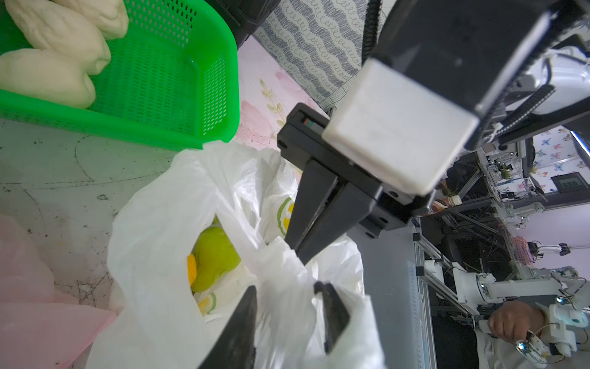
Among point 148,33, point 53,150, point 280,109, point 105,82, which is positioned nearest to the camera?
point 53,150

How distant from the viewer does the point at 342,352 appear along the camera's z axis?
0.203 feet

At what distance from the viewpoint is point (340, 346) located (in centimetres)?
6.4

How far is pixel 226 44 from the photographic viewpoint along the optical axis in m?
0.371

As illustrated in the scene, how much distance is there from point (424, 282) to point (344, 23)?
84.3cm

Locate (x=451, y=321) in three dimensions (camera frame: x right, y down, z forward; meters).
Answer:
(0.693, 0.574, 0.892)

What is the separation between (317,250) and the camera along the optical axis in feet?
0.397

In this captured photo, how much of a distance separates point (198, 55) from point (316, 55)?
1.216 ft

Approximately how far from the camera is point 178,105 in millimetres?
371

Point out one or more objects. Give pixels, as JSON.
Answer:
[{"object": "green pear", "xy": [214, 252]}]

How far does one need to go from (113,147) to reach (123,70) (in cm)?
12.6

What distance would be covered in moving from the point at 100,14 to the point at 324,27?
0.495 metres

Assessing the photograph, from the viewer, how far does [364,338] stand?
62 mm

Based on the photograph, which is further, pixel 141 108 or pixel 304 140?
pixel 141 108

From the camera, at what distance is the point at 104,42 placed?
278 mm

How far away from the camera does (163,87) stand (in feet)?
1.189

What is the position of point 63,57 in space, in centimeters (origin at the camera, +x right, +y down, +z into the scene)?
(-25.5, -12.8, 23.2)

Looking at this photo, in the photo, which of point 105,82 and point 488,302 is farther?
point 488,302
